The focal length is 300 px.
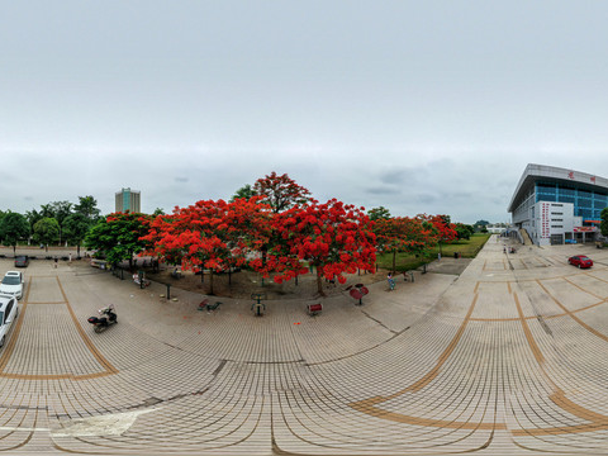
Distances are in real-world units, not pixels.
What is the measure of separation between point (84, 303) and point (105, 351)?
5.77m

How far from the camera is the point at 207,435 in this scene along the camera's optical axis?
4842 millimetres

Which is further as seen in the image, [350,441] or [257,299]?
[257,299]

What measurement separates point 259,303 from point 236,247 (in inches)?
119

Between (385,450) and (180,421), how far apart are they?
353 cm

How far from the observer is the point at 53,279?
636 inches

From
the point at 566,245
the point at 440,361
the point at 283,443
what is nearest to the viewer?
the point at 283,443

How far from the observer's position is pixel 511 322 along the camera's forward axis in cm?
1193

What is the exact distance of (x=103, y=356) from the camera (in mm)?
7281

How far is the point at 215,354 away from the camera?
311 inches

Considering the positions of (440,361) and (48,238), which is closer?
(440,361)

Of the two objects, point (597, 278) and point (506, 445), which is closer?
point (506, 445)

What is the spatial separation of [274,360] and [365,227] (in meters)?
8.75

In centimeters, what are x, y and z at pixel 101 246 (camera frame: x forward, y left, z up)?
(1702, 1300, -121)

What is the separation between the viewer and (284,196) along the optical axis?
84.0 feet

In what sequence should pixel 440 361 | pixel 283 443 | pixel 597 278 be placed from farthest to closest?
pixel 597 278
pixel 440 361
pixel 283 443

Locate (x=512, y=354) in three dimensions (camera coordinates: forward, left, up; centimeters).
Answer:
(913, -555, -349)

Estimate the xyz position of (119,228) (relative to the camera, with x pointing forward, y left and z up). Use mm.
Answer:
(16755, 11578, -75)

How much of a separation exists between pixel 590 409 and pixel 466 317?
568cm

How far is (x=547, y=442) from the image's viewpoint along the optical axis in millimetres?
5595

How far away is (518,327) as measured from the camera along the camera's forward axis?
11431mm

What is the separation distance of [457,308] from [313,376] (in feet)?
29.0

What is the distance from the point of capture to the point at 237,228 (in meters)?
13.1
